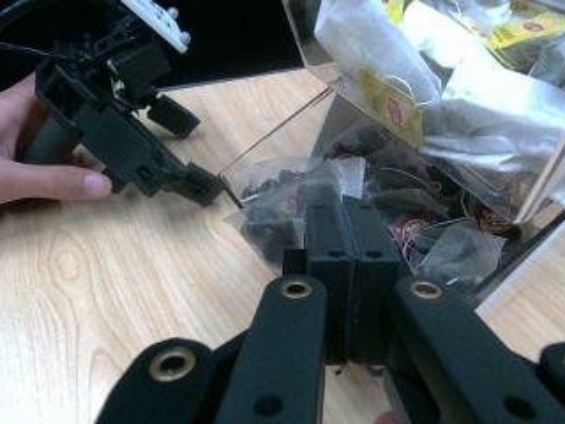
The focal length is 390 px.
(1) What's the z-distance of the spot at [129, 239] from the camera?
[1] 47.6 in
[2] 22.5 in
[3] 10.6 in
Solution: 3
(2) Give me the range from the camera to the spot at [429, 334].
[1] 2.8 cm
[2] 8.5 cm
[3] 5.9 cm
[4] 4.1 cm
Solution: 3
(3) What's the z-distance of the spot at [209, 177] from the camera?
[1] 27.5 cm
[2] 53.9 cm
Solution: 1
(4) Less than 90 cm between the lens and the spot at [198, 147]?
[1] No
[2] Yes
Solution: 2
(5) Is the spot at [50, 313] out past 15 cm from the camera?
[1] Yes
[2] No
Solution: 1
